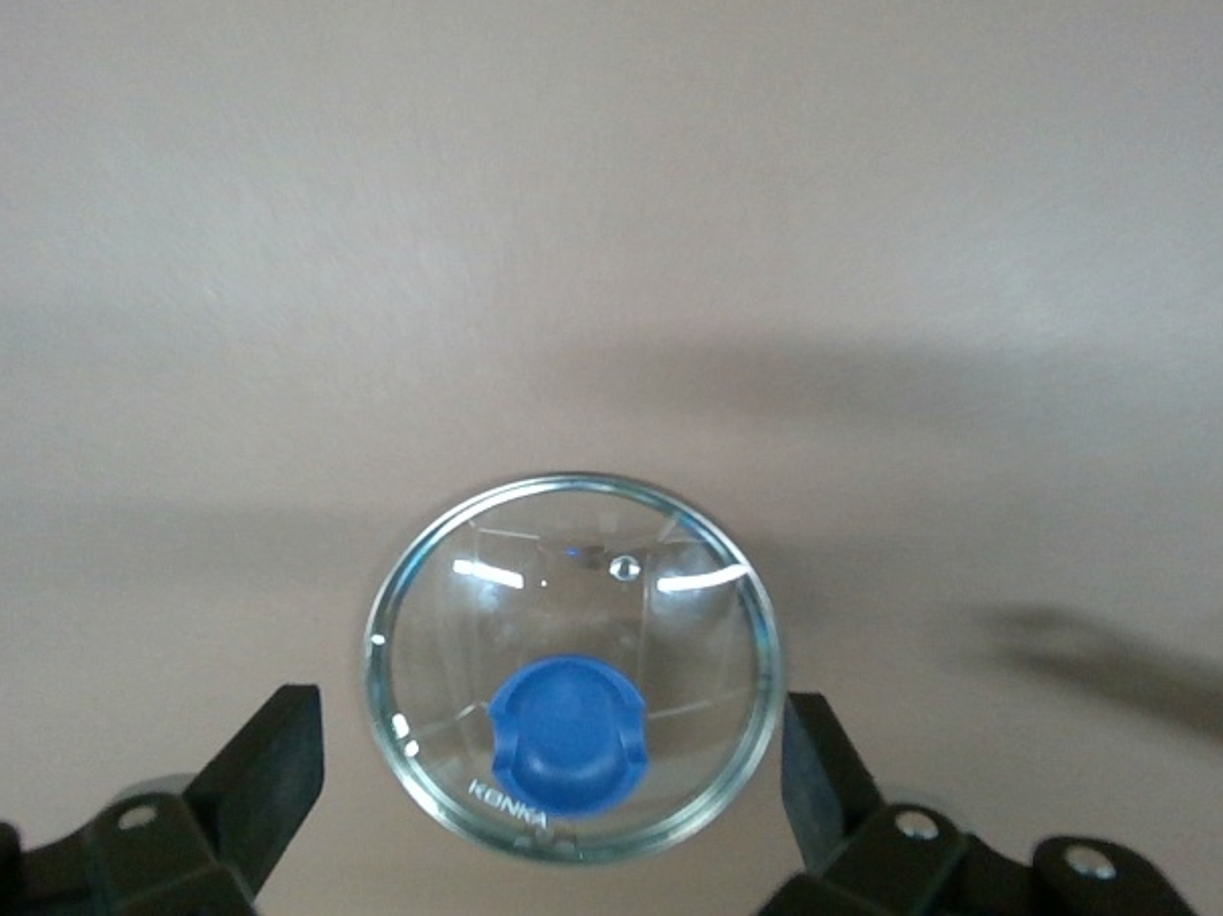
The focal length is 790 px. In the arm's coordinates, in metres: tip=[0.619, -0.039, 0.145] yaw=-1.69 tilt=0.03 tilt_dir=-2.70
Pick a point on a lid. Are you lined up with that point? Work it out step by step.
Lid: at (522, 718)
Going straight down, the gripper lands at: (571, 545)
Error right in the picture: about -0.017 m
Error up in the picture: about -0.050 m
Picture right, in the arm's axes = (cos(yaw), sin(yaw)) = (cos(-1.69), sin(-1.69)) = (-0.119, -0.993)
Picture up, in the arm's axes = (-sin(yaw), cos(yaw)) = (0.993, -0.119)
Move = error right * picture right + error up * picture up = -0.017 * (-0.119, -0.993) + (-0.050) * (0.993, -0.119) = (-0.048, 0.023) m
Goal = tip + move = (0.619, -0.039) + (-0.048, 0.023) = (0.571, -0.016) m
Length of the move = sqrt((-0.048)^2 + 0.023^2) = 0.053 m
Lined up (within 0.02 m)? 0.053 >= 0.02, so no
